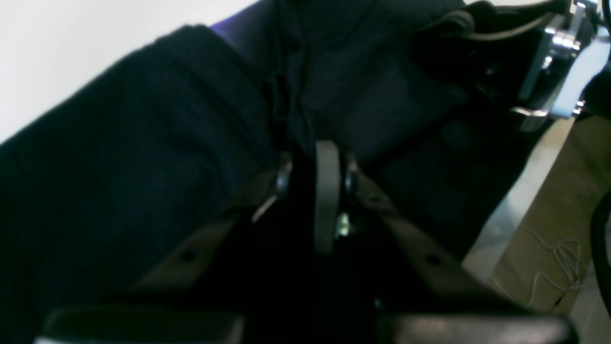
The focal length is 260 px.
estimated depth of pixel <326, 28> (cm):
16.5
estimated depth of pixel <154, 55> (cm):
13.1
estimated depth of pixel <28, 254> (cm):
10.6
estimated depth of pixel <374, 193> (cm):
9.1
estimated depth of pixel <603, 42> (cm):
12.1
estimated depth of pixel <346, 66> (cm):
16.3
